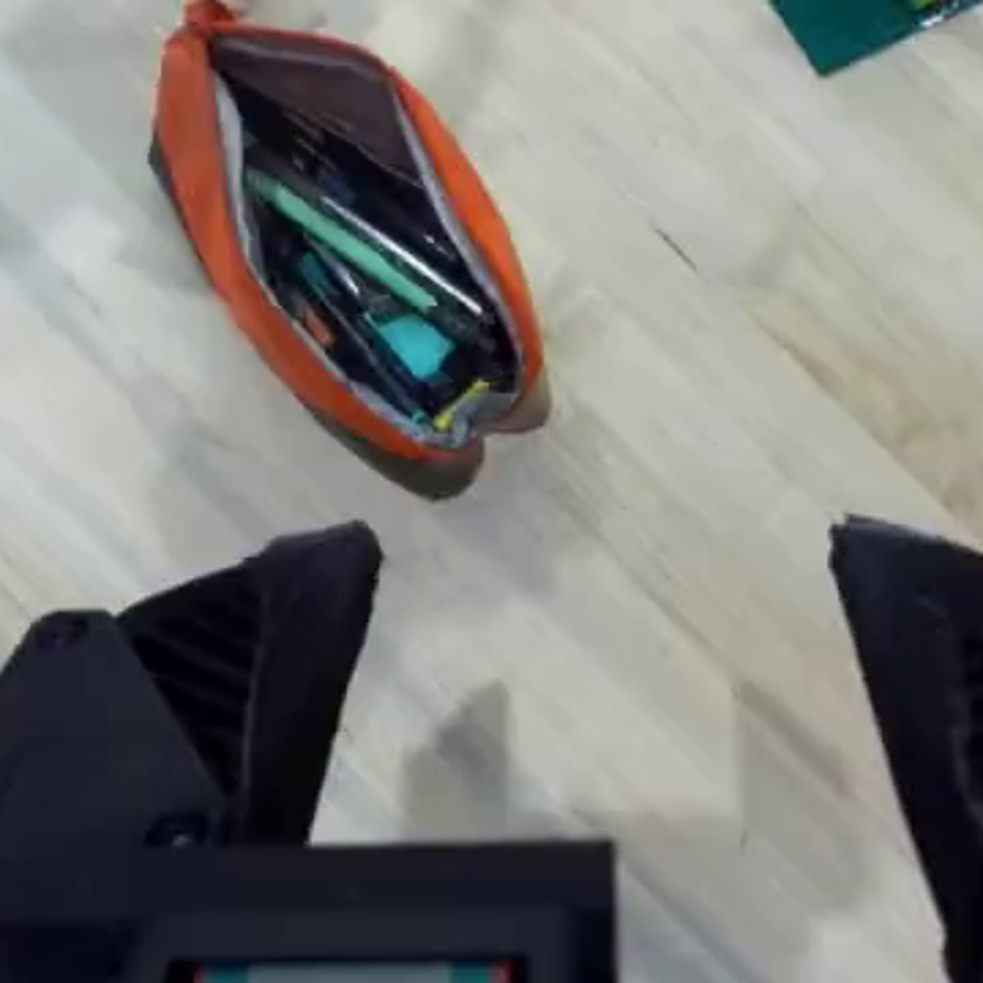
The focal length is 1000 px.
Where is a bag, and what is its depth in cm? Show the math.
Position in the image: (348, 233)
Opposite edges: (230, 310), (462, 156)
Span in the image = sqrt((462 - 230)^2 + (310 - 156)^2) = 278 px
Actual span: about 11.9 cm
Depth = focal length * actual span / span in the image = 1000 * 11.9 / 278 = 42.8 cm
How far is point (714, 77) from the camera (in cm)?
53.2
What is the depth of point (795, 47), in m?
0.540
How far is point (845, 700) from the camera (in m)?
0.458
